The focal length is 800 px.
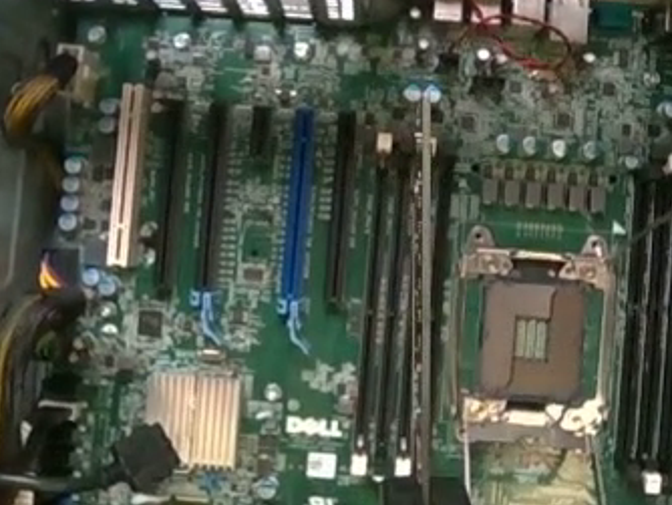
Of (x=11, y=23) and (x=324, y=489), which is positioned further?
(x=324, y=489)

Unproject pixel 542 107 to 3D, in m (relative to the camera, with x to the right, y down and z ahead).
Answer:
(0.100, -0.071, 0.378)

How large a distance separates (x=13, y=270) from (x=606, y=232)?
0.907 ft

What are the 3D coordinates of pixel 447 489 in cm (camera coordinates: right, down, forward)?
(1.9, 4.0, 13.5)

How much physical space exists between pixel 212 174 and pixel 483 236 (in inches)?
5.26

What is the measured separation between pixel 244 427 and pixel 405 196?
0.14 meters

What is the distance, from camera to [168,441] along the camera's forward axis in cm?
34.4

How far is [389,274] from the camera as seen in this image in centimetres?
38.1

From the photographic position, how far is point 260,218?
1.261 ft

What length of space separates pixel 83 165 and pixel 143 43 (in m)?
0.07

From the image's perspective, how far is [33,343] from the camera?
0.31 metres

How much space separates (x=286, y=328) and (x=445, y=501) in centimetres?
25.9

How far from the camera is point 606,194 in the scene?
1.236ft

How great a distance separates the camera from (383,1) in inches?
14.57

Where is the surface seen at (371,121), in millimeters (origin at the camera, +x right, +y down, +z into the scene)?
(17, -64, 381)

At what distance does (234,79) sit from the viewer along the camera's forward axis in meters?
0.38

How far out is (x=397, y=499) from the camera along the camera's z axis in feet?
0.43

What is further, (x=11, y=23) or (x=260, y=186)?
(x=260, y=186)

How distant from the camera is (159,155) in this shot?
1.262 feet

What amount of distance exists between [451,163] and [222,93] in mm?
116
